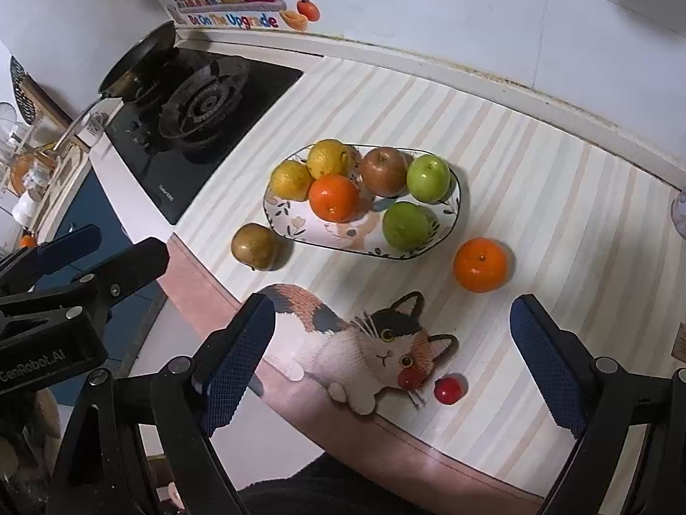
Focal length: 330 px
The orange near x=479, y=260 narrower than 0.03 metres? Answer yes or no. no
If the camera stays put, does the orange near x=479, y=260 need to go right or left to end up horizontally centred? left
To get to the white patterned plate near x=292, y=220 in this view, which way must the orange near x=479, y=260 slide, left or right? left
